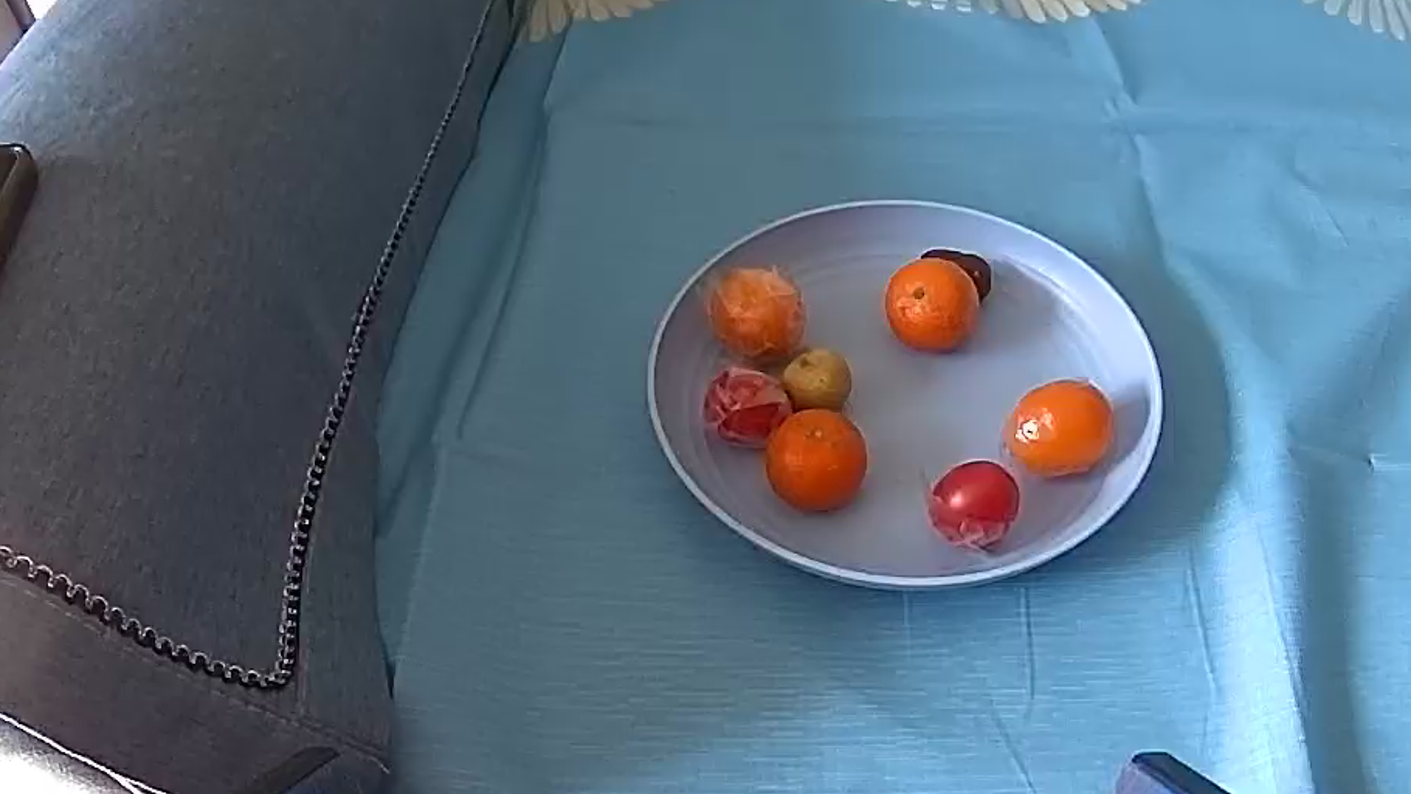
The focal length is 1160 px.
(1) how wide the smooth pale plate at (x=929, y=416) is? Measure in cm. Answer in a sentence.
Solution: Side to side, the width of the smooth pale plate at (x=929, y=416) is about 19.8 cm.
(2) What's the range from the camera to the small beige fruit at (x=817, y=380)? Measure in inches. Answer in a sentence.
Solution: Looking through the camera, the small beige fruit at (x=817, y=380) is about 17.4 in away.
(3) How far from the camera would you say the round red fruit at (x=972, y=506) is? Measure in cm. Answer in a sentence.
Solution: In this image, the depth of the round red fruit at (x=972, y=506) is roughly 39.6 cm.
